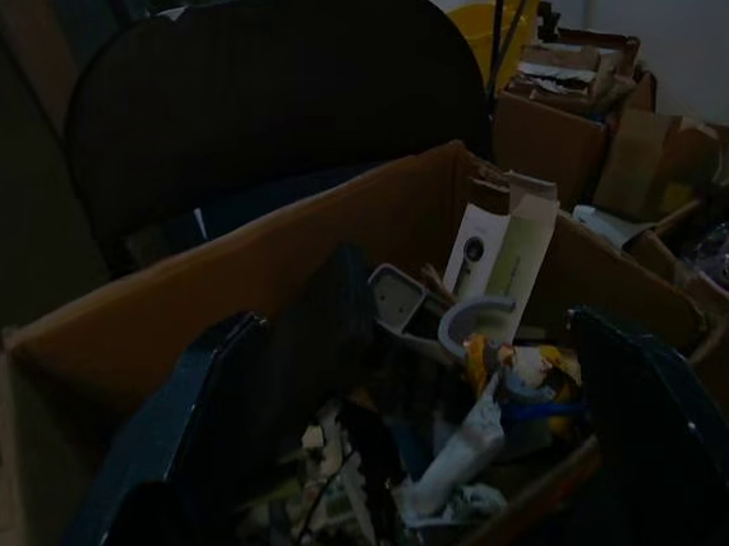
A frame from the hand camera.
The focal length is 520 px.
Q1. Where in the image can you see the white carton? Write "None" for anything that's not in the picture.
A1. x=498, y=254

